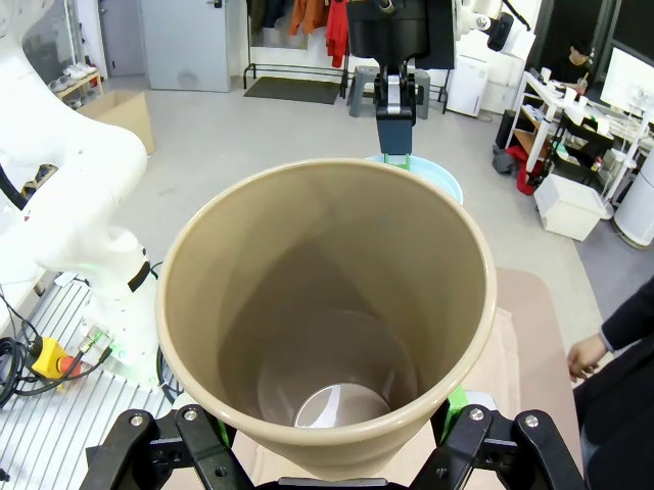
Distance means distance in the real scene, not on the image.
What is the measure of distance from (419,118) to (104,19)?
4.040 metres

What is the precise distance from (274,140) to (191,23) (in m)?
1.649

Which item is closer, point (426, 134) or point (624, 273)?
point (624, 273)

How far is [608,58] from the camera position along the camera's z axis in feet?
9.019

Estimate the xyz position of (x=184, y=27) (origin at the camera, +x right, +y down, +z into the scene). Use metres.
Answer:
(-1.440, -2.228, 2.948)

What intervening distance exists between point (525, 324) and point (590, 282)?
70.51 inches

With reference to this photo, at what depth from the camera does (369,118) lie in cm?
311.0

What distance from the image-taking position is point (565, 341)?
1.550m

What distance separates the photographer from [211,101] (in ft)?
10.687

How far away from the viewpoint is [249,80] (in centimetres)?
365.8

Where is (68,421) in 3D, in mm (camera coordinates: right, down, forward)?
(-490, 311, 517)

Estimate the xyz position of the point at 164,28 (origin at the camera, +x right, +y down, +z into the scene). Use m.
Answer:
(-1.683, -2.275, 2.962)

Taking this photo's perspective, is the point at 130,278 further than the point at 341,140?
No

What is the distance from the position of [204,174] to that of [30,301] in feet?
5.976

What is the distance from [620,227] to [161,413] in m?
3.077

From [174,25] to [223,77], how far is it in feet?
2.553

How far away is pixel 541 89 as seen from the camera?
2.256 m

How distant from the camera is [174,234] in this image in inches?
76.59

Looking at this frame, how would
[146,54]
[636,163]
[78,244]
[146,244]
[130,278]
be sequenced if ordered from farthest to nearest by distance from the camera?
[146,54] → [636,163] → [146,244] → [130,278] → [78,244]

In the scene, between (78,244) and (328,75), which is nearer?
(78,244)

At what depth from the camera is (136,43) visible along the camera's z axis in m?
3.593

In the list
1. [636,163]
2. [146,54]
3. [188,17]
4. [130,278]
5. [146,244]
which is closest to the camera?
[130,278]

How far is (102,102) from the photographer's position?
2140mm
